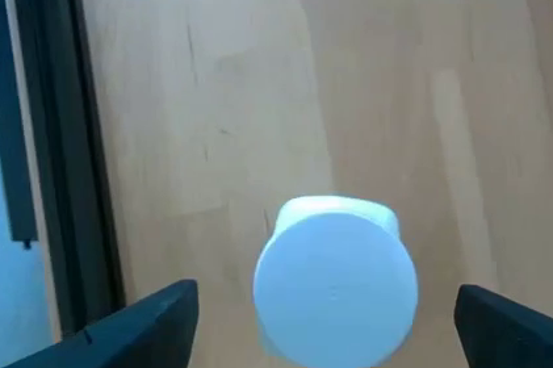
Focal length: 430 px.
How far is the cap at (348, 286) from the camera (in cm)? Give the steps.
Real span ≈ 3.8 cm
Opposite edges: (254, 273), (418, 296)
Span in pixels = √((418 - 254)² + (296 - 273)²) = 166 px
Distance = focal length × real span / span in pixels = 430 × 3.8 / 166 = 9.8 cm
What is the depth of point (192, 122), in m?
0.192
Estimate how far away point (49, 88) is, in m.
0.186
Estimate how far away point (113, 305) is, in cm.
18.7
